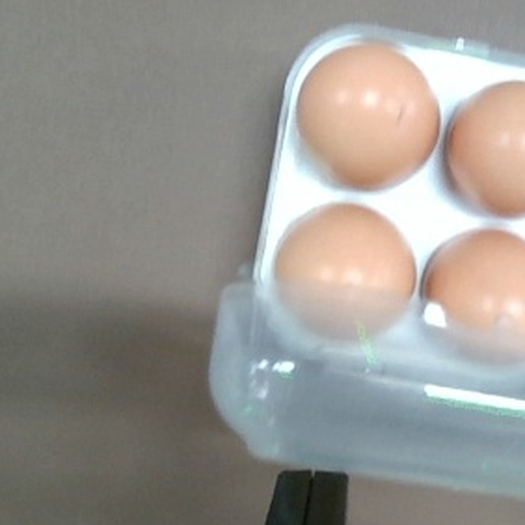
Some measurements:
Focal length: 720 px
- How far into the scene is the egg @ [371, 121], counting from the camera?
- Around 0.199 meters.
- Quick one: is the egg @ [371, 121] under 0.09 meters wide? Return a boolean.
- true
